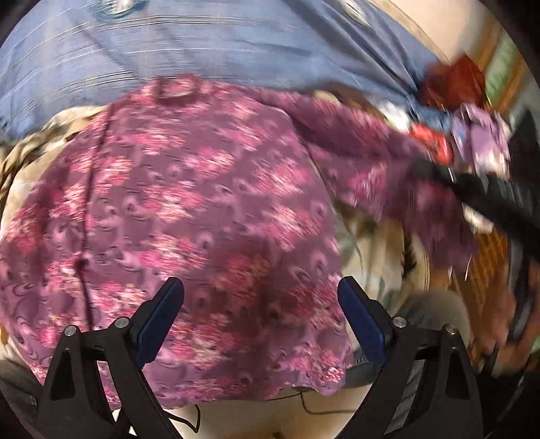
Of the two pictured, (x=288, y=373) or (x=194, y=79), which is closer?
(x=288, y=373)

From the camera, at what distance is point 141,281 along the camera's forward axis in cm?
18.3

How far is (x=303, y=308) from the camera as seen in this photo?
20.9 centimetres

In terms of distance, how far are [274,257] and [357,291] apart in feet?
0.47

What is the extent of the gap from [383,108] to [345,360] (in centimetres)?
64.8

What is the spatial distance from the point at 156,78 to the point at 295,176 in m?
0.36

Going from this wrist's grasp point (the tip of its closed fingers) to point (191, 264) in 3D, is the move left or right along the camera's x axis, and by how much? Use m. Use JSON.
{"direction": "left", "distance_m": 0.072}

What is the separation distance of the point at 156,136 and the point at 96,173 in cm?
10.0

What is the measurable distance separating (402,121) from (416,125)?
0.163 ft

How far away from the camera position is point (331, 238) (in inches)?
8.68

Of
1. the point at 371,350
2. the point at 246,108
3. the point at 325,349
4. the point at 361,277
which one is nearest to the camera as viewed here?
the point at 371,350

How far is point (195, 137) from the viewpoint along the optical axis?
0.28 meters

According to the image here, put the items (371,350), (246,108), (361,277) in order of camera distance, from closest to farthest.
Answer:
(371,350)
(361,277)
(246,108)

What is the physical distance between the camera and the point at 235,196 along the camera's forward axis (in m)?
0.25

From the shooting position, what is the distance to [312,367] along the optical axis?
7.11 inches

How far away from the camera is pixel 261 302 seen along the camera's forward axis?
0.681ft

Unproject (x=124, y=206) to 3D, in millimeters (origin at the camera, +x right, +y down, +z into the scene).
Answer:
(-160, -18, 207)

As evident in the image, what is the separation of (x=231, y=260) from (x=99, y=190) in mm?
185

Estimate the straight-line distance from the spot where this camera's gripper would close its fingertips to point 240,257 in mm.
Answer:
91

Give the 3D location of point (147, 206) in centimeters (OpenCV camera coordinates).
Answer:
(-13.1, -1.7, 21.6)

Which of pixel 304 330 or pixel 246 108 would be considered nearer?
pixel 304 330

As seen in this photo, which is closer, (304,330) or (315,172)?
(304,330)

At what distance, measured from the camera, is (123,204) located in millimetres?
207

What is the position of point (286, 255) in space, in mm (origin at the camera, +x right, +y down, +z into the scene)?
(29, 38, 235)

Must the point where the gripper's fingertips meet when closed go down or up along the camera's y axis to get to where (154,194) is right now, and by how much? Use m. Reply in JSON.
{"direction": "up", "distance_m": 0.067}

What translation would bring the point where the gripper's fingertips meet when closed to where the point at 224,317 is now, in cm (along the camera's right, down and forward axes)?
(-3.5, 5.9, 5.6)

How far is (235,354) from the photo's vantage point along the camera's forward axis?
175 mm
